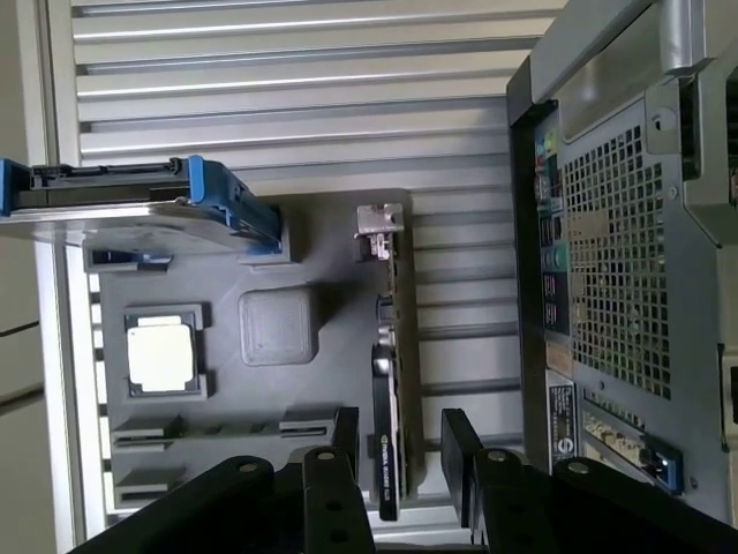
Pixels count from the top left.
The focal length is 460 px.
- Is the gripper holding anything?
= No, its black fingers are open with nothing held between them.
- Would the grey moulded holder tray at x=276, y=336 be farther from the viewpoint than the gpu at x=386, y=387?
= nope
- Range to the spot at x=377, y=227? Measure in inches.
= 7.6
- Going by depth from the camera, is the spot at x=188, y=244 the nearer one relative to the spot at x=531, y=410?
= yep
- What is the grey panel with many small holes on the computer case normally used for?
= It lets air flow through the case to help keep the parts inside cool.
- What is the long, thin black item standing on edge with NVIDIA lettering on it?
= It is a graphics card.
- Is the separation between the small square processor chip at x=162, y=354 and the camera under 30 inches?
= yep
